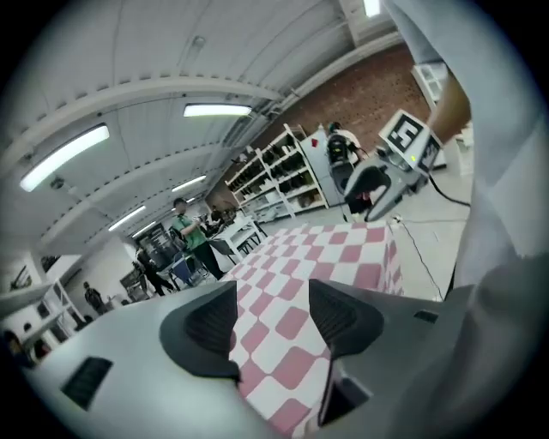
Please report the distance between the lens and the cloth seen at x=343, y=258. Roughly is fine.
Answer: Approximately 38 cm
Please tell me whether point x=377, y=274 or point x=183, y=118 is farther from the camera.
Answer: Point x=183, y=118
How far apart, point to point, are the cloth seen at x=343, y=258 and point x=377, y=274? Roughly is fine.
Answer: Approximately 13 cm
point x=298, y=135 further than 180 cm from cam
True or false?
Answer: True
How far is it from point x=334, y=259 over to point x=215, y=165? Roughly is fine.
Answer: Approximately 518 cm
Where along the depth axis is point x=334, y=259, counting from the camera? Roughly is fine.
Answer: Approximately 40 cm
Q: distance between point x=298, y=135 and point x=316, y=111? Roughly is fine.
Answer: Approximately 69 cm
